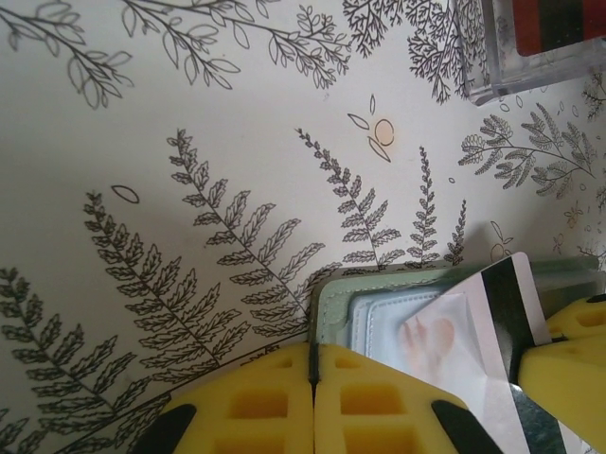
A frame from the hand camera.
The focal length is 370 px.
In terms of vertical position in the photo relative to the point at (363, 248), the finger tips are further down.
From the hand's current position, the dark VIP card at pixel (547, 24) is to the right.
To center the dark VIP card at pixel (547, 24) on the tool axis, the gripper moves 7 centimeters right and 8 centimeters up.
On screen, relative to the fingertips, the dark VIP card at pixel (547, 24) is higher.
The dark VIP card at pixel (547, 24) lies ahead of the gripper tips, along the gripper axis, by 6 centimeters.
